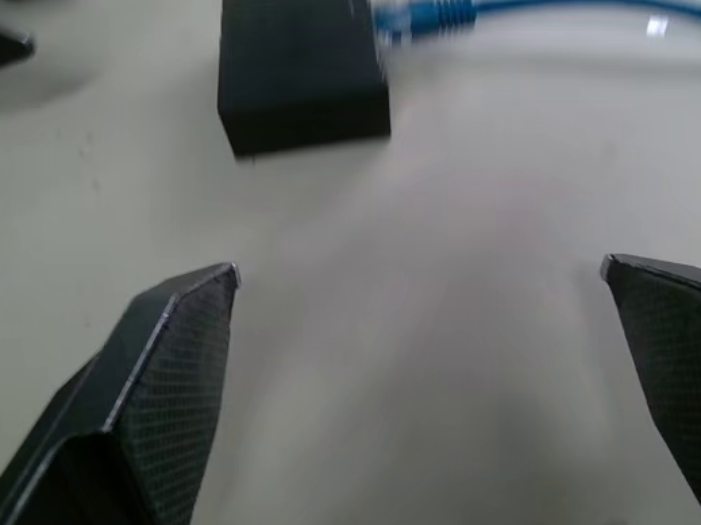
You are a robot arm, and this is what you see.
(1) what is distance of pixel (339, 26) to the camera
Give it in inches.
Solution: 5.5 inches from the camera.
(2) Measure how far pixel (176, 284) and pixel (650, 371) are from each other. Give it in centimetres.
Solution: Close to 7.7 centimetres.
